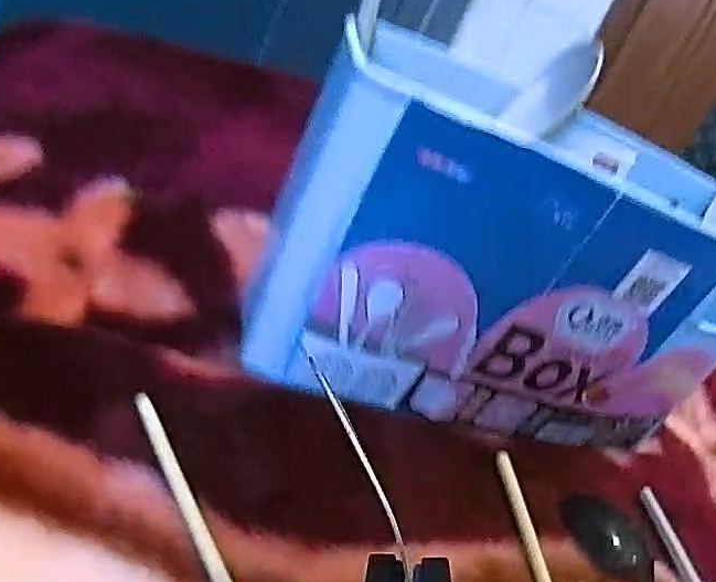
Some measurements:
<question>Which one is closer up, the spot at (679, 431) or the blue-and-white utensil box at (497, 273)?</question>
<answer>the blue-and-white utensil box at (497, 273)</answer>
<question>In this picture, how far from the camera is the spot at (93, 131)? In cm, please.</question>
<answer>about 32.9 cm</answer>
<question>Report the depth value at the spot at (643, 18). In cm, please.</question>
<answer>about 131.7 cm</answer>
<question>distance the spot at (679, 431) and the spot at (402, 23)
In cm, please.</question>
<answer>about 109.3 cm</answer>
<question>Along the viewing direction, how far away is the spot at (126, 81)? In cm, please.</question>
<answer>about 39.5 cm</answer>
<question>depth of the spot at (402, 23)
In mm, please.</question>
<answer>about 1251 mm</answer>
